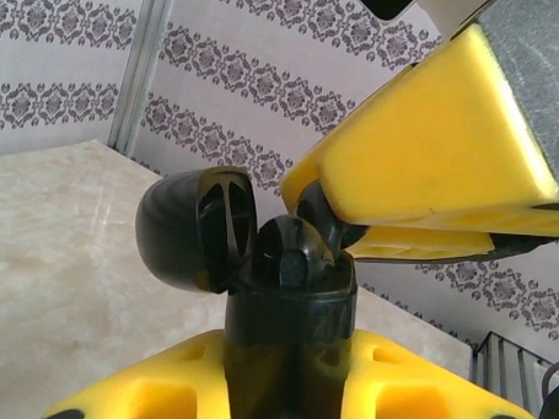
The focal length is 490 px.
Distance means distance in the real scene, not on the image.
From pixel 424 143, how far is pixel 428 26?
672 millimetres

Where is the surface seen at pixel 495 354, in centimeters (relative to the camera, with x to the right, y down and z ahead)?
(30.8, 20.6, 69.2)

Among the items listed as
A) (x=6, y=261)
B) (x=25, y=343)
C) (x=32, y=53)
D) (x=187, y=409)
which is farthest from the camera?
(x=32, y=53)

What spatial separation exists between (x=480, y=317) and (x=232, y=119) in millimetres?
516

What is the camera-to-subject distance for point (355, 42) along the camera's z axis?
28.58 inches

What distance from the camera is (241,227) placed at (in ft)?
0.31

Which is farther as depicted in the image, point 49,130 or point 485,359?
point 49,130

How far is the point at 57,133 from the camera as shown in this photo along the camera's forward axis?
795 millimetres

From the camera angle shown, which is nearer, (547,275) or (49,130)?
(547,275)

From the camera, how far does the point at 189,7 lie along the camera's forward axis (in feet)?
2.70

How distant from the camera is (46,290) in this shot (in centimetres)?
48.9

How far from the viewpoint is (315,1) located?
735 mm

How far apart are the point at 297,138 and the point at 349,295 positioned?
29.08 inches

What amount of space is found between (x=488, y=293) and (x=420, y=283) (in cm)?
10.0

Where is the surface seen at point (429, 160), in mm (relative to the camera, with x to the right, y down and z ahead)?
(27, -9, 86)

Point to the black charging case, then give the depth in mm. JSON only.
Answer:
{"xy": [289, 343], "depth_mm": 69}

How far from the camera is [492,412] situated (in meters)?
0.07

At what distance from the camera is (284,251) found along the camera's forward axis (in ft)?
0.24
